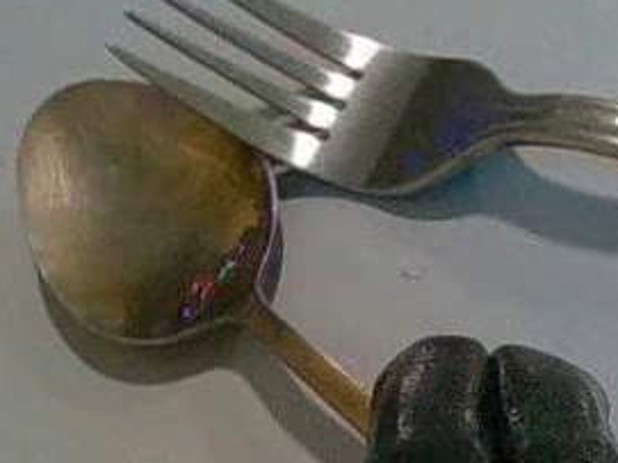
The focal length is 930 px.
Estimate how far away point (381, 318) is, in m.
0.129
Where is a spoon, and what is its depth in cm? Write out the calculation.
Position in the image: (151, 222)
Edges: (172, 341), (245, 150)
Size in pixels = √((245 − 172)² + (341 − 150)²) = 204 px
Actual size ≈ 3.3 cm
Distance = focal length × actual size ÷ size in pixels = 930 × 3.3 ÷ 204 = 15.0 cm
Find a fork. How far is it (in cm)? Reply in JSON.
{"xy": [368, 115], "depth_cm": 14.0}
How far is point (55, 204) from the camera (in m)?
0.151
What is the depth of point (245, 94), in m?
0.155
